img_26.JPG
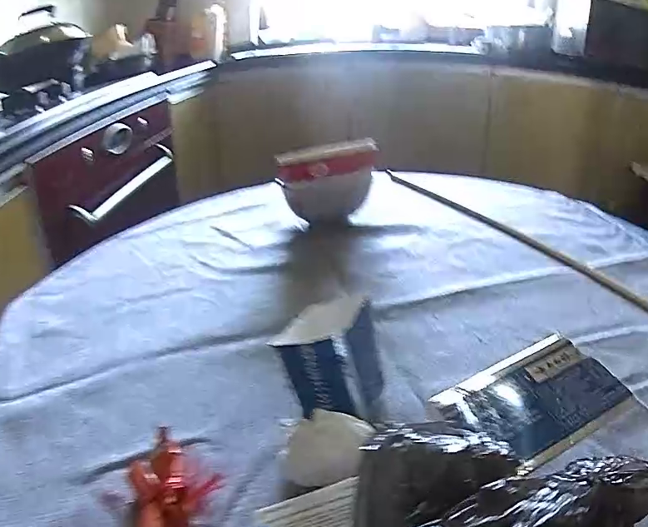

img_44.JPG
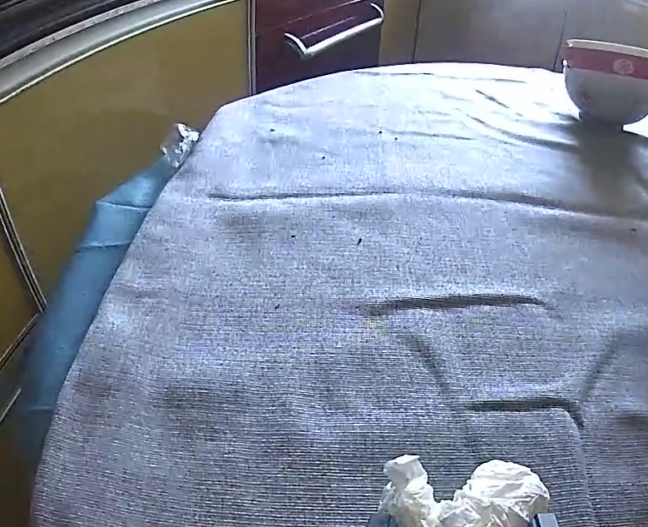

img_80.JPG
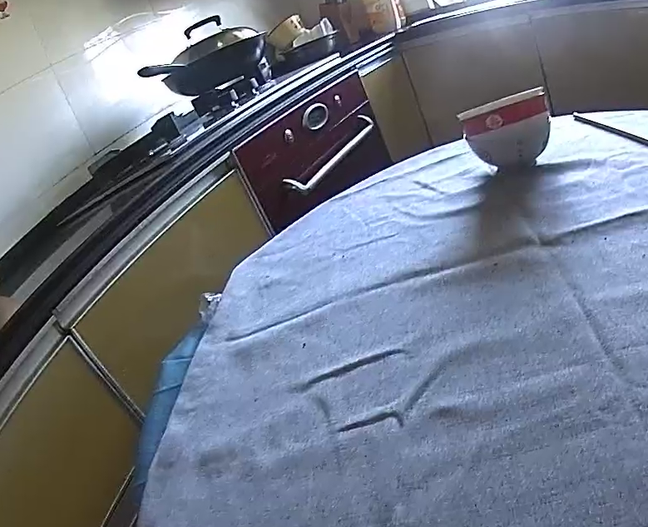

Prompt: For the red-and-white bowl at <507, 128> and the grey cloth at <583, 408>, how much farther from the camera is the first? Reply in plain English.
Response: My estimate is 29.9 centimeters.

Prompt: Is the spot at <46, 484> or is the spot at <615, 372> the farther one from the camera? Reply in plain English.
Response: Looks like the spot at <46, 484>.

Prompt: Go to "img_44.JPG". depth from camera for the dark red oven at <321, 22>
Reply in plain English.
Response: Roughly 83.2 centimeters.

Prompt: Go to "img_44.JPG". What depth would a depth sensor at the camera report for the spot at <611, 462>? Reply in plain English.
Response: 17.6 centimeters from the camera.

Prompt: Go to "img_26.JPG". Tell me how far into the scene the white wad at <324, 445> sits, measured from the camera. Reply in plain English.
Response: I'd say 26.1 centimeters.

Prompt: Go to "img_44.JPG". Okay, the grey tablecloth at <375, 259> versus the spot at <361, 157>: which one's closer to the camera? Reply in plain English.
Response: The grey tablecloth at <375, 259> is closer to the camera.

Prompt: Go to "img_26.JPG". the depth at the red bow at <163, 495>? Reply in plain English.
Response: It's roughly 25.1 centimeters from the lens.

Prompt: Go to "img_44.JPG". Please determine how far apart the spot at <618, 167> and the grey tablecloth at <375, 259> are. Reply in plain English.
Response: 27.0 centimeters

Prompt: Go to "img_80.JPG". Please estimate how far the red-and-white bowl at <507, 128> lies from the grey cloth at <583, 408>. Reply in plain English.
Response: Best guess: 39.7 centimeters.

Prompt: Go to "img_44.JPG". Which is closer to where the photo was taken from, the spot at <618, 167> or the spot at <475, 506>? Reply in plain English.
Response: Closer: the spot at <475, 506>

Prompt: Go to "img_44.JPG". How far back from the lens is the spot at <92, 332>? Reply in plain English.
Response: 25.1 centimeters.

